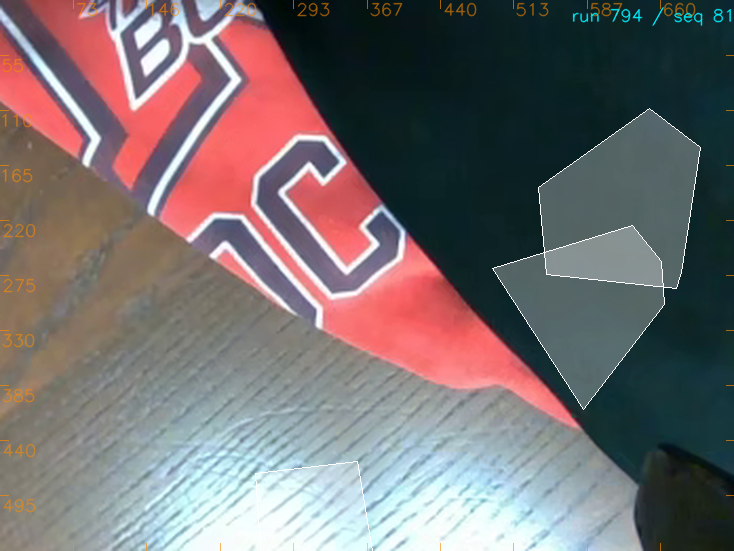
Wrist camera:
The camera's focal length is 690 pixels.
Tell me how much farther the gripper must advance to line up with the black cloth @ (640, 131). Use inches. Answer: 5.0 inches
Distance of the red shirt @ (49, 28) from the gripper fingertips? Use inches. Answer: 6.3 inches
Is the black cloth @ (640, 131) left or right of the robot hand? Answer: Right
